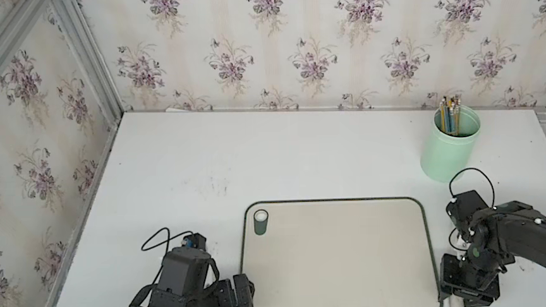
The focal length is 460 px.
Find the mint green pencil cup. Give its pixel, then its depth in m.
(450, 143), 0.988 m
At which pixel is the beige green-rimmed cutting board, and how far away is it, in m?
(332, 261), 0.945 m
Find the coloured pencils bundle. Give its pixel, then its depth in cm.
(449, 108), 99.5 cm
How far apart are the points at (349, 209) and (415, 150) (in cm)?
23.9
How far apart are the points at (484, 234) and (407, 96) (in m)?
0.615
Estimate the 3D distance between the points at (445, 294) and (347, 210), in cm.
28.9
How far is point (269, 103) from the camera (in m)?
1.253
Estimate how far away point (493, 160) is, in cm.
112.6
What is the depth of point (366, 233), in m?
0.989
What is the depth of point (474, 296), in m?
0.813
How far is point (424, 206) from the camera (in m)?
1.046
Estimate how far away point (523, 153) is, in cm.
115.5
